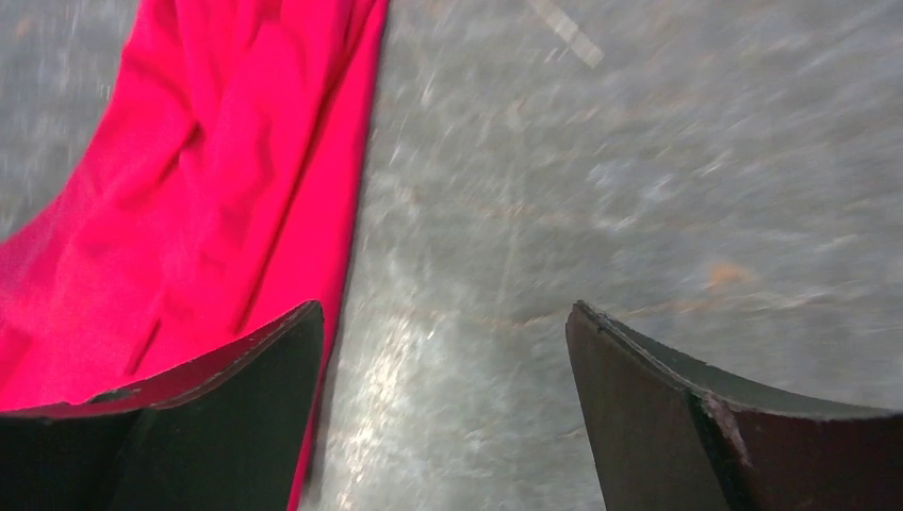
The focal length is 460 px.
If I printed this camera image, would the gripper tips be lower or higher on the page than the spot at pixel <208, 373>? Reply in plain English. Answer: The gripper tips are higher in the camera image.
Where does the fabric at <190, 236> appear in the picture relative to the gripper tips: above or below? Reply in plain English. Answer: The fabric at <190, 236> appears above the gripper tips in the picture.
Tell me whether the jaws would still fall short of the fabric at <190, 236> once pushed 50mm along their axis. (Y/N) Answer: Y.
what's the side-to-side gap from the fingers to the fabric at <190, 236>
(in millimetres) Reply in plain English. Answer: To line the gripper up with the fabric at <190, 236>, it needs to move 154mm to the left.
